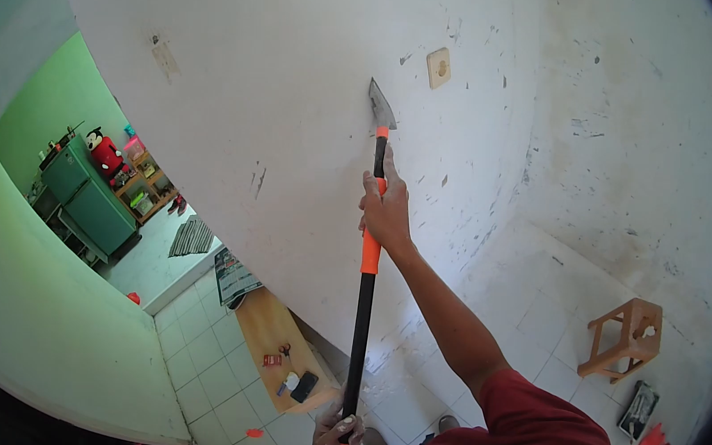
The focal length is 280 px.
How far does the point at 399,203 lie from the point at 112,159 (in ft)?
10.473

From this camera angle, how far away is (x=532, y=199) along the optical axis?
62.80 inches

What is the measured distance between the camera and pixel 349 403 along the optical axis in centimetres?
36.0

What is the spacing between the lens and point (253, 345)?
1235 millimetres

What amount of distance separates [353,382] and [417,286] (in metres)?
0.178

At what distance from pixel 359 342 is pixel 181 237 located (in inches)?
97.66

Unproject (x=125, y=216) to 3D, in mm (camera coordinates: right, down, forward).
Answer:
(-2513, -26, 2203)

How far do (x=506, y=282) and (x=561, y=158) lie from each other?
83.6 cm

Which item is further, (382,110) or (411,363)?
(411,363)

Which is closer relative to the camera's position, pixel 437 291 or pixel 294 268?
pixel 437 291

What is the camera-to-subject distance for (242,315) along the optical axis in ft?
4.526

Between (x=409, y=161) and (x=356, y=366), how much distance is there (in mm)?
449

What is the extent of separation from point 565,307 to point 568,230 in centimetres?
51.1

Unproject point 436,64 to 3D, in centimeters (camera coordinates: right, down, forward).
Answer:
(17.6, -33.6, 49.8)

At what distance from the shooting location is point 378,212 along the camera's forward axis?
0.386 meters

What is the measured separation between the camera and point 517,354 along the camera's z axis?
4.112 ft

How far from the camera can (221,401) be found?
4.504 ft

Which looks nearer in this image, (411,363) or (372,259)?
(372,259)

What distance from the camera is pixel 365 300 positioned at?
15.82 inches

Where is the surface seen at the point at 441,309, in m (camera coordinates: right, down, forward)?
(0.126, 0.129, 0.376)

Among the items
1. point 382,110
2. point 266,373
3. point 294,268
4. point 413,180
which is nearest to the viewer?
point 382,110

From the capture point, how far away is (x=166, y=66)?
0.709ft

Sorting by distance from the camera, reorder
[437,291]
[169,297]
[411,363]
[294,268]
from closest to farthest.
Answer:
[437,291] → [294,268] → [411,363] → [169,297]
